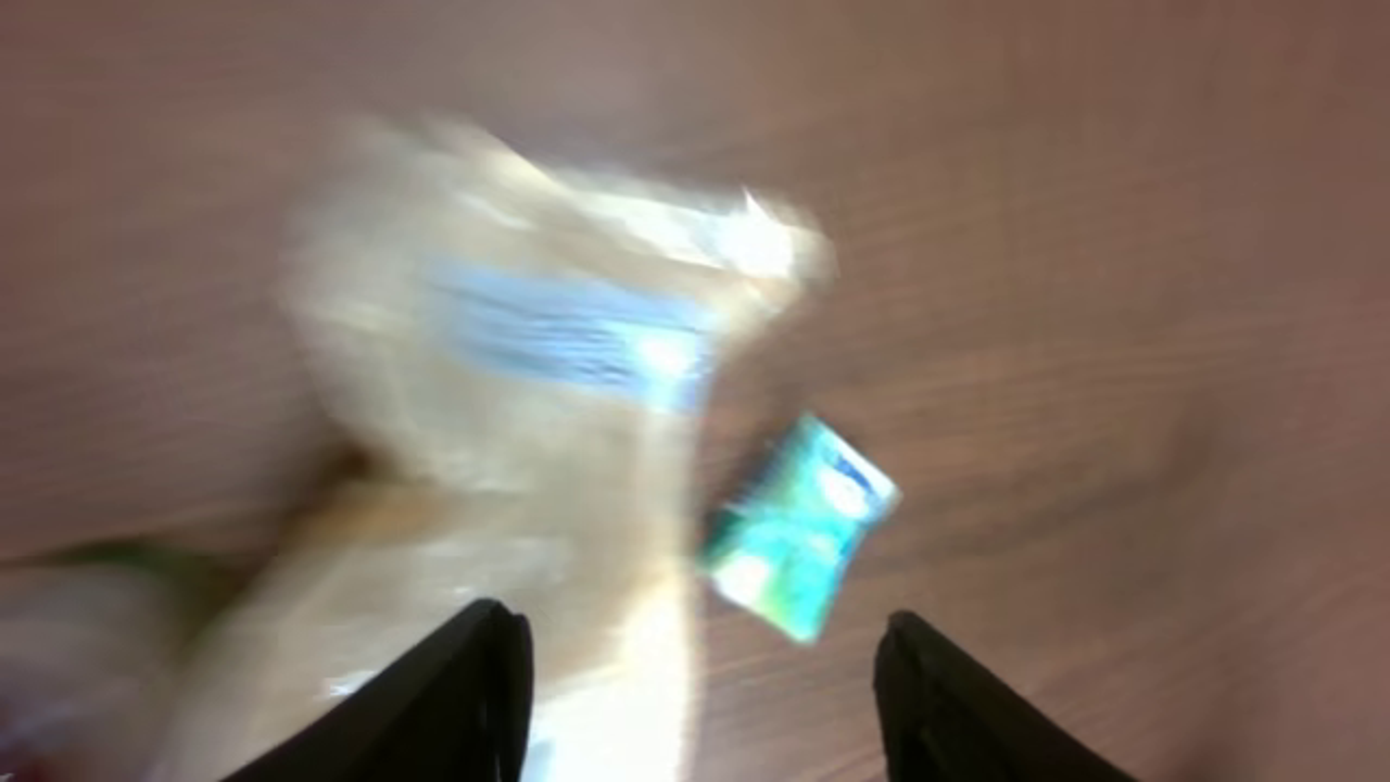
- the teal packet est. width: 5.0 centimetres
